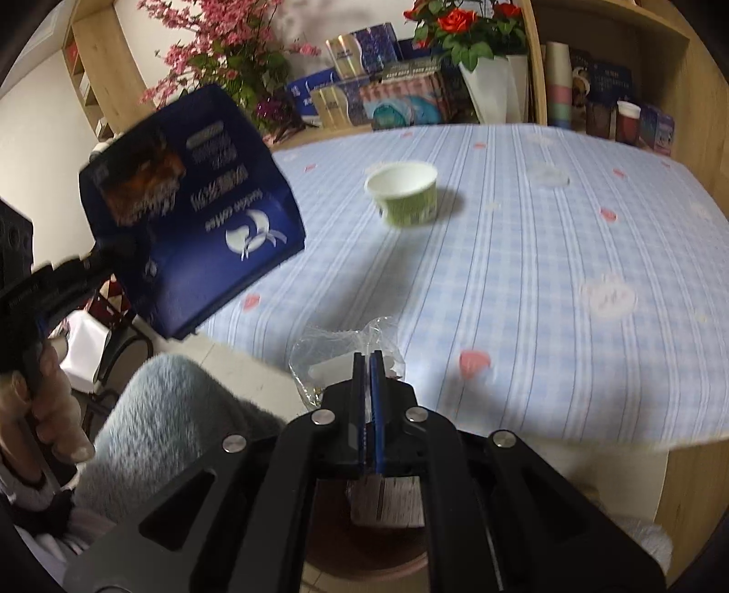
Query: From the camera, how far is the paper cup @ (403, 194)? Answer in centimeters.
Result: ~28.0cm
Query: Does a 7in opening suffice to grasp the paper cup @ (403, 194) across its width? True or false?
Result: true
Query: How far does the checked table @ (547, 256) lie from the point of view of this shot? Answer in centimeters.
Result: ~23.7cm
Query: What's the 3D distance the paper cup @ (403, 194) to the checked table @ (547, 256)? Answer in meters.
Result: ~0.162m
